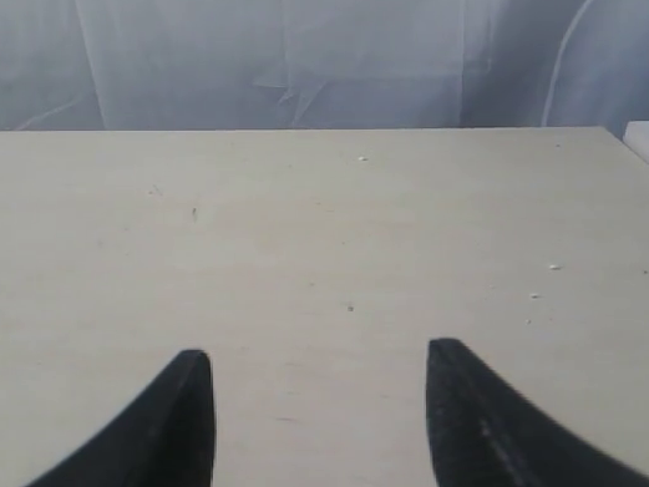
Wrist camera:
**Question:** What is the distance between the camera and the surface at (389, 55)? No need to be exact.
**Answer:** 76 cm

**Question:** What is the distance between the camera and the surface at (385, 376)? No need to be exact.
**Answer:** 38 cm

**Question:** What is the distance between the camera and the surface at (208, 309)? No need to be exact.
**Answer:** 42 cm

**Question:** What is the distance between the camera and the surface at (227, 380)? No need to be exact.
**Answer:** 37 cm

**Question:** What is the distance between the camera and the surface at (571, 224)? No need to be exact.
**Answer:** 53 cm

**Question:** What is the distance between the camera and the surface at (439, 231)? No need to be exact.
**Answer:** 52 cm

